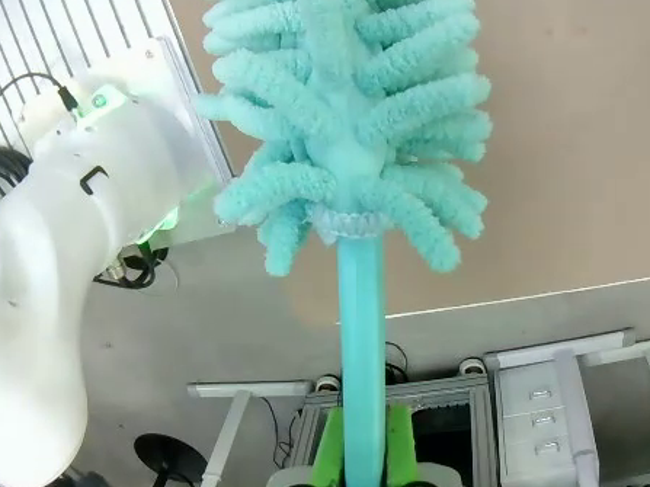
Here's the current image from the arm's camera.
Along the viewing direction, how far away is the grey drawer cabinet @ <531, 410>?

About 140.0cm from the camera.

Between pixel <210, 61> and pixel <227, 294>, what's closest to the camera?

Pixel <210, 61> is the nearer one.

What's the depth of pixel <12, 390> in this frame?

Roughly 29.4cm.

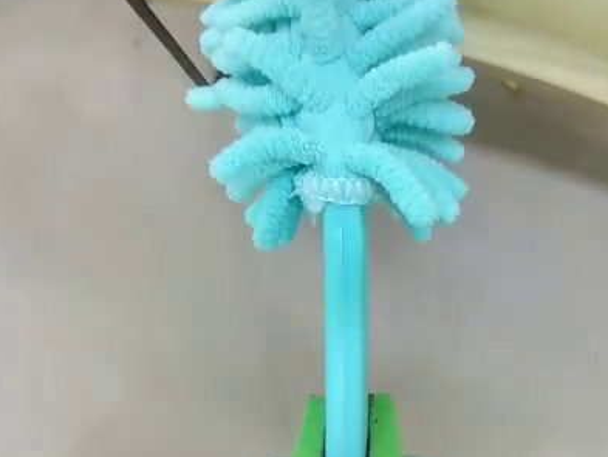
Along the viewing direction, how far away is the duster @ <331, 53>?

About 11.1cm from the camera.

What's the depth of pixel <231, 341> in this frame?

Roughly 40.2cm.

